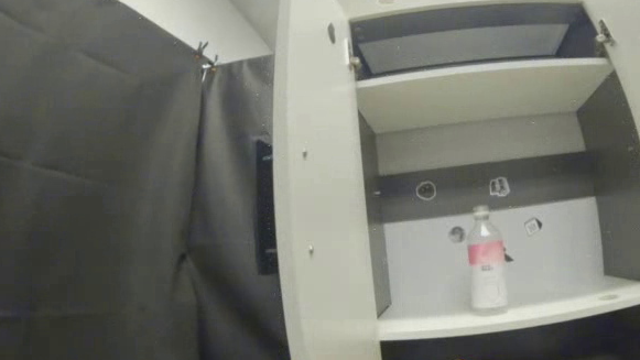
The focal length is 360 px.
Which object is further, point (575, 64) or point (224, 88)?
point (224, 88)

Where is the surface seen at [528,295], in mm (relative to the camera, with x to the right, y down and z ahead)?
(434, 279, 612)

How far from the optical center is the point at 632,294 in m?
0.381

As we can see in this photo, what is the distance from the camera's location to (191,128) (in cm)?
127.7

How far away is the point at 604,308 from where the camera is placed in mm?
383

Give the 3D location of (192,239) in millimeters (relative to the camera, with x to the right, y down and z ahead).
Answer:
(-451, 229, 1161)

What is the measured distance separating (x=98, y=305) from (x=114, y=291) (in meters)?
0.072

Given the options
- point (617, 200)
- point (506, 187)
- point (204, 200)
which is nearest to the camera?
point (617, 200)

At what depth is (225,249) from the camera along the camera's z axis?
1.126 meters

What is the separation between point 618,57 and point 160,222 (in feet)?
4.225

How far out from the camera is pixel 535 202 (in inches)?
27.64

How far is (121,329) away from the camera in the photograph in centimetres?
80.2

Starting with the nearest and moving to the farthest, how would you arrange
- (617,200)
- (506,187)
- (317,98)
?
(317,98)
(617,200)
(506,187)

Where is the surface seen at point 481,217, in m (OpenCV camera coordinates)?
(0.307, 0.080, 0.617)

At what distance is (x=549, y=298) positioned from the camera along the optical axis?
21.18 inches

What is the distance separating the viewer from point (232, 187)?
119.1cm

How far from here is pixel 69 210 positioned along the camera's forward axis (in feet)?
2.503

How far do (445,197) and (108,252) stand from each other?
0.914m

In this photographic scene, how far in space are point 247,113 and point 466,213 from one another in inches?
35.13

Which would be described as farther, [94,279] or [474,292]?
[94,279]

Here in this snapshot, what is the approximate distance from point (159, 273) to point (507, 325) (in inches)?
38.07

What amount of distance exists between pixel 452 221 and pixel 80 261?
0.954 m

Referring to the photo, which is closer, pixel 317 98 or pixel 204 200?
pixel 317 98
